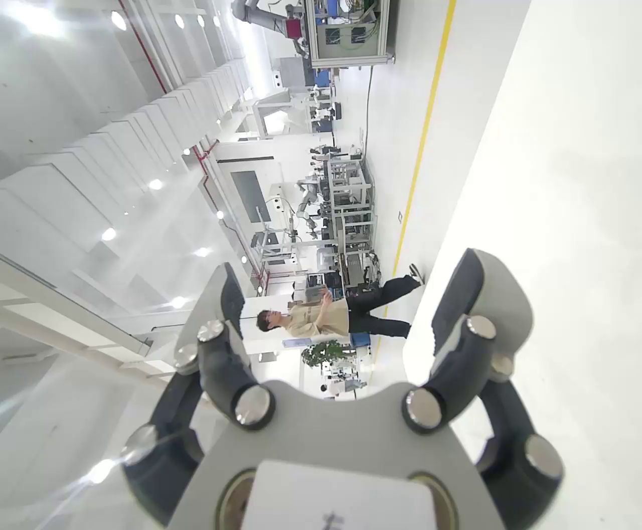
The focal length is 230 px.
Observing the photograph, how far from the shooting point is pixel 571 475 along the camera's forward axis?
219mm

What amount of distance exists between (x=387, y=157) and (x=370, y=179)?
108.2 cm

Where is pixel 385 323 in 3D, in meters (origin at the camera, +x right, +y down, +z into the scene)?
(0.513, 0.856, 2.511)

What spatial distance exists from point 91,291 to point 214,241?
8.250ft

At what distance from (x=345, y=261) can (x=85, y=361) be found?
447.1cm

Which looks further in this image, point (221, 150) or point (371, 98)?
point (221, 150)

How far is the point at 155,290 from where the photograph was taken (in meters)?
3.997

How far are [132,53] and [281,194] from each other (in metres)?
3.337

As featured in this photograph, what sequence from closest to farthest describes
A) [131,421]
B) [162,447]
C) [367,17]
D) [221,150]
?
[162,447] → [367,17] → [131,421] → [221,150]

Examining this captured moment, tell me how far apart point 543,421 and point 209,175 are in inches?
248.29

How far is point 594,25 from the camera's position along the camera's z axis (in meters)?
0.171

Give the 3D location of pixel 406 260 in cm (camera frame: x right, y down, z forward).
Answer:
(81.6, 16.1, 278.3)

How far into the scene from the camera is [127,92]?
314.7 cm

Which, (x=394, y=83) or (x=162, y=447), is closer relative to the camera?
(x=162, y=447)

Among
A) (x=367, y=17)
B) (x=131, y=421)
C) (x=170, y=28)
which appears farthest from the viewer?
(x=131, y=421)

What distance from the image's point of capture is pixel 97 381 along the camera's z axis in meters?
3.597

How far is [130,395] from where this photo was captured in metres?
4.095

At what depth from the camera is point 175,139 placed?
11.046 feet

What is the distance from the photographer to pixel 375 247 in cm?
441.2

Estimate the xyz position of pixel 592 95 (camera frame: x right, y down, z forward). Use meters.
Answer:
(0.204, -0.124, 0.180)

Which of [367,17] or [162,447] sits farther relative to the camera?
[367,17]

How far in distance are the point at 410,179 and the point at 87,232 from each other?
3.413 m

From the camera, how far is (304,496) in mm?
43
